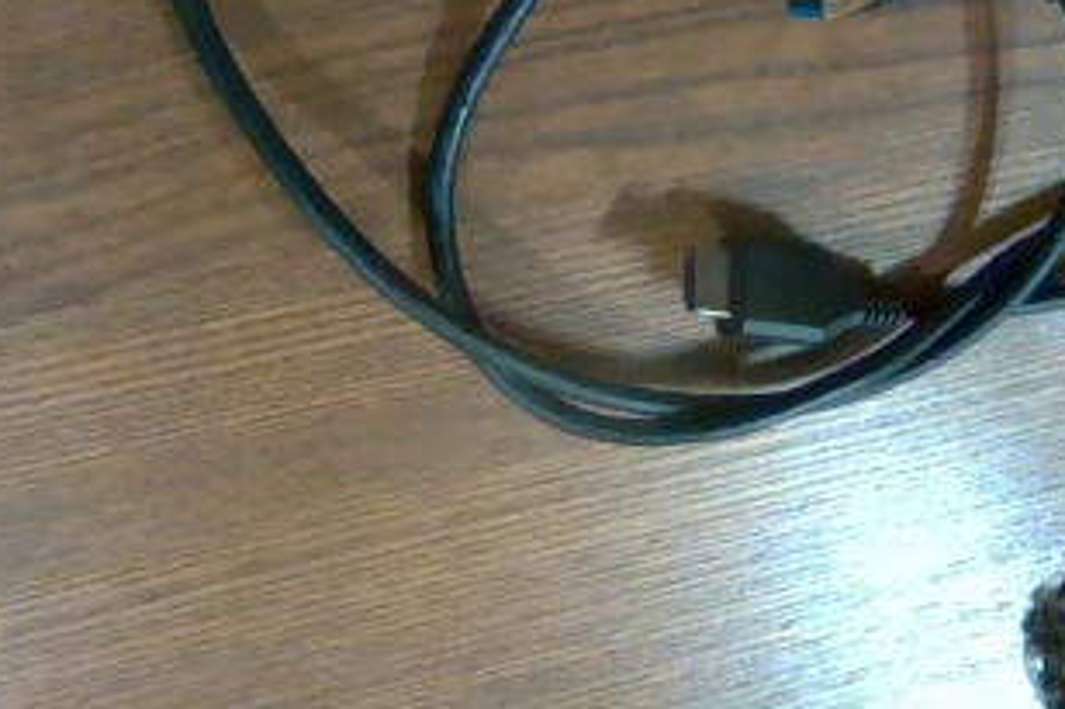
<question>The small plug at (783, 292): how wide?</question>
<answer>Just about 2.1 cm.</answer>
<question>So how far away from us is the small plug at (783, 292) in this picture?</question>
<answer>I'd estimate 22.3 cm.</answer>
